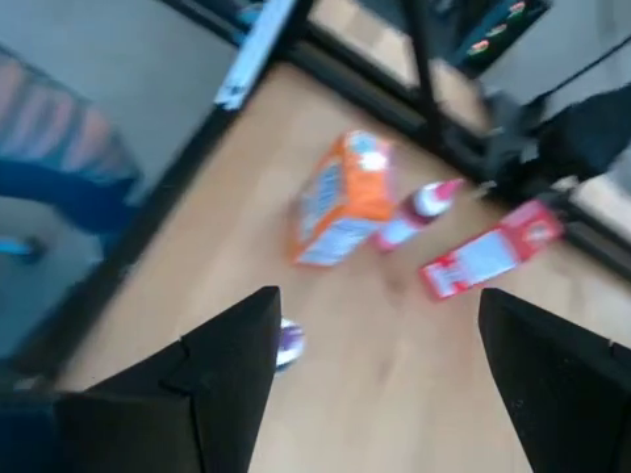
(1) If this photo were printed across a two-page spread, which page would the pink bottle at (x=423, y=205) be on, left or right?
Solution: Right
(2) If this photo were mirrored side-to-side, on which side of centre would the pink bottle at (x=423, y=205) be: left or right?
Solution: Left
